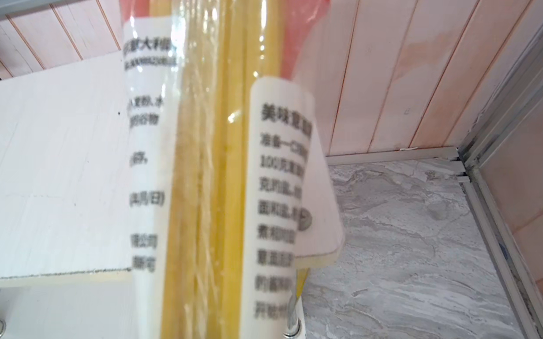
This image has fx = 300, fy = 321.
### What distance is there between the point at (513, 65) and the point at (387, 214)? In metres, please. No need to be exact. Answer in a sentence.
The real-world distance between the point at (513, 65) and the point at (387, 214) is approximately 0.24 meters.

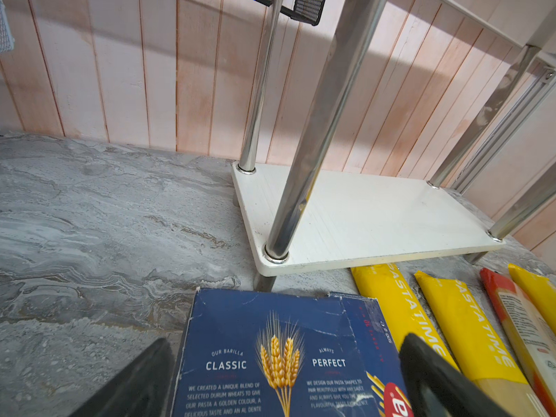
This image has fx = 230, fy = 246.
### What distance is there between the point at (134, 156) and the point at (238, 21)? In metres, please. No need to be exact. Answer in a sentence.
The real-world distance between the point at (134, 156) and the point at (238, 21) is approximately 0.28 meters.

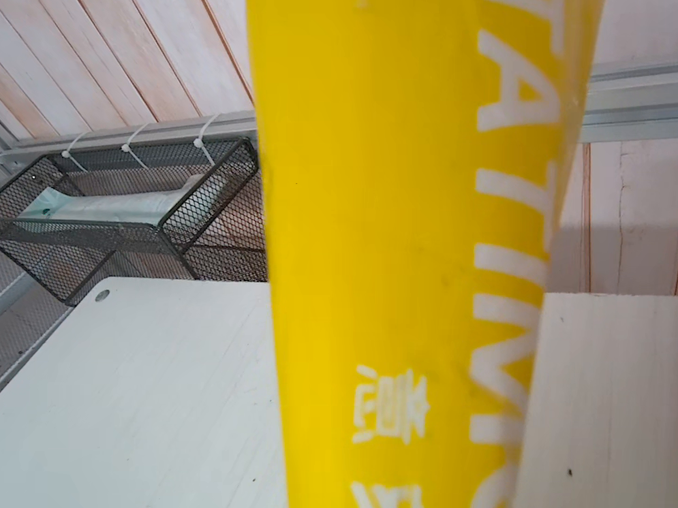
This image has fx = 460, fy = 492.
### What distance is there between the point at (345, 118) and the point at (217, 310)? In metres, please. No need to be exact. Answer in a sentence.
The real-world distance between the point at (345, 118) and the point at (217, 310) is approximately 0.25 meters.

